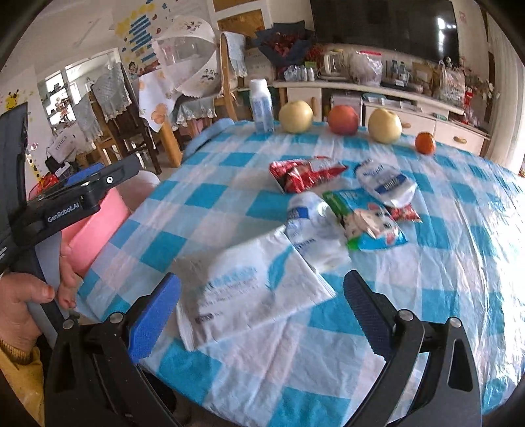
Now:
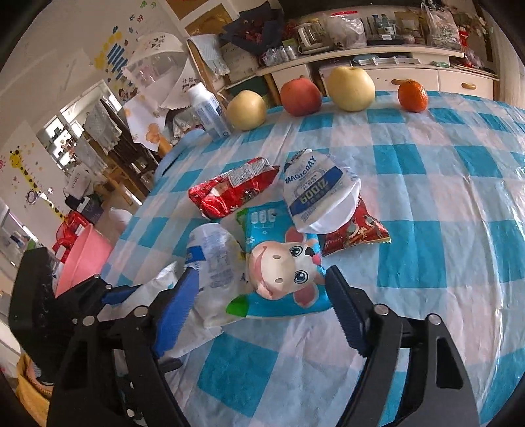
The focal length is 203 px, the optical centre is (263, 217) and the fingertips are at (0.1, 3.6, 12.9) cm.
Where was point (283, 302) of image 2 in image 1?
[380, 240]
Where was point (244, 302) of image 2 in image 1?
[355, 242]
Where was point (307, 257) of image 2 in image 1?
[387, 217]
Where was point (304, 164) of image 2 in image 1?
[373, 168]
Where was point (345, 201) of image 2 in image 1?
[410, 192]
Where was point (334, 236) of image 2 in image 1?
[396, 213]
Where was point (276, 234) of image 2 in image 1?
[362, 205]
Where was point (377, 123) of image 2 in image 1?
[400, 155]
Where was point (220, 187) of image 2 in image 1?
[301, 168]
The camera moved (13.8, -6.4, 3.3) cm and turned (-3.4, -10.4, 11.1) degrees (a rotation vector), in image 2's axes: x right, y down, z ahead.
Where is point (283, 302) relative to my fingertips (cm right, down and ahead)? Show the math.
Match in image 1: (380, 240)
Lens distortion: too large to triangulate
Depth by eye ≈ 11.7 cm
Right of the camera ≈ 1.2 cm
Down from the camera ≈ 5.2 cm
Offset = (right, down, depth) - fingertips = (1.2, 5.2, 11.7) - (0.1, 3.6, 12.9) = (1.1, 1.6, -1.2) cm
If I closed now, would that point be between the fingertips? maybe
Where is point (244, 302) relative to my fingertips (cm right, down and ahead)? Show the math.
Match in image 1: (355, 242)
Lens distortion: too large to triangulate
Depth by eye ≈ 12.5 cm
Right of the camera ≈ -1.3 cm
Down from the camera ≈ 5.6 cm
Offset = (right, down, depth) - fingertips = (-1.3, 5.6, 12.5) - (0.1, 3.6, 12.9) = (-1.4, 2.0, -0.4) cm
If I closed now, would that point be between the fingertips? maybe
